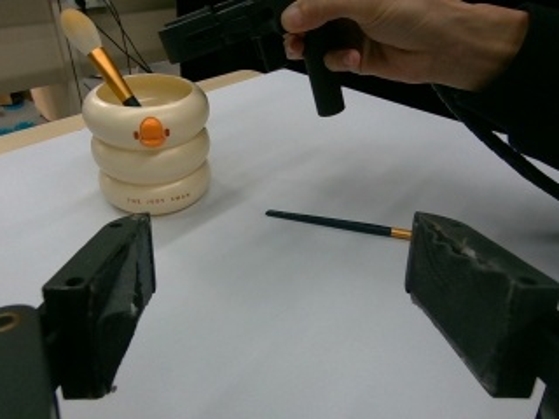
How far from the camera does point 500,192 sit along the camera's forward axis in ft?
1.354

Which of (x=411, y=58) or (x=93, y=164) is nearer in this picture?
(x=411, y=58)

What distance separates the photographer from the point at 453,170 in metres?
0.444

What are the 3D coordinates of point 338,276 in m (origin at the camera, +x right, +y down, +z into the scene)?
(0.044, 0.051, 0.292)

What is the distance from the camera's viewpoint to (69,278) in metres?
0.066

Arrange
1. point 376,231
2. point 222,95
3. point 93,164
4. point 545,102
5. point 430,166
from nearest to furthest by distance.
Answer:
point 545,102 → point 376,231 → point 93,164 → point 430,166 → point 222,95

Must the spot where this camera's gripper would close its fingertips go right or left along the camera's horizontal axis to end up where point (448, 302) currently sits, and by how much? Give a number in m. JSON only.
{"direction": "right", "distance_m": 0.036}

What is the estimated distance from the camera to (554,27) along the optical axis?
261 millimetres

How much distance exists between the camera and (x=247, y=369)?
0.223 metres

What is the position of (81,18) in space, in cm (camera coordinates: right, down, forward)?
(-16.0, -15.5, 29.3)

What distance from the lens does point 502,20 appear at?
260mm

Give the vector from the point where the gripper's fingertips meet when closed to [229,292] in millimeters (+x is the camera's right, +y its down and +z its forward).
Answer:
(-37, 52, 155)

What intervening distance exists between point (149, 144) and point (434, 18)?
0.214m

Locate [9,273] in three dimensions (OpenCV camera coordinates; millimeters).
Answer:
(-198, 47, 262)

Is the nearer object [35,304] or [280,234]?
[35,304]

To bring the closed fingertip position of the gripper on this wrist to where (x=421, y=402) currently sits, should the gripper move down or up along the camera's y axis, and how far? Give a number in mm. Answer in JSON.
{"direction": "down", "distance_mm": 101}

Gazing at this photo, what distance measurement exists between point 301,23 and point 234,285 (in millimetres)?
184

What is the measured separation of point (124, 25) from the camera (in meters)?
1.548

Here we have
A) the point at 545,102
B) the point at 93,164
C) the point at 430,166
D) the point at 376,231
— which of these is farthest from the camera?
the point at 430,166

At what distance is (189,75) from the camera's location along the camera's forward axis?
1536 mm

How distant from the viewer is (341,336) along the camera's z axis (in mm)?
248

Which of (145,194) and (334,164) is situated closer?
(145,194)

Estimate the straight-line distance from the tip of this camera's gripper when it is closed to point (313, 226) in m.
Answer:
0.227

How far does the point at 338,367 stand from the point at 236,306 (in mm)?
77

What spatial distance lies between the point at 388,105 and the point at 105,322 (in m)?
0.590

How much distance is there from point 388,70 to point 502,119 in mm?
93

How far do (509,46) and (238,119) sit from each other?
12.86 inches
